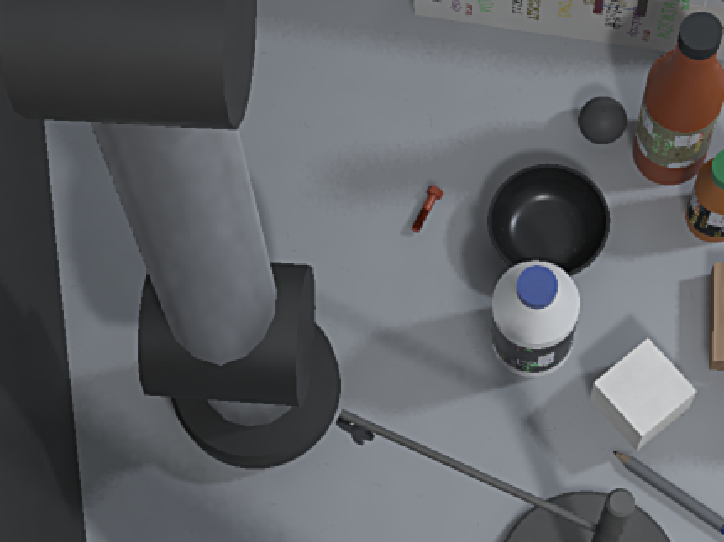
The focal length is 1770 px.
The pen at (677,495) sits 4.5 feet from the camera.
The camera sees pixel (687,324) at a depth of 4.7 feet.
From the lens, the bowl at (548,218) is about 4.8 feet away.
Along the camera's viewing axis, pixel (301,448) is 4.6 feet out.
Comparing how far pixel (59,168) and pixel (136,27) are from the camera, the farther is pixel (59,168).
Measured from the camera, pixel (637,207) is 4.8 feet away.
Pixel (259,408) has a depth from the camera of 4.4 feet.
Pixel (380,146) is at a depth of 4.9 feet.
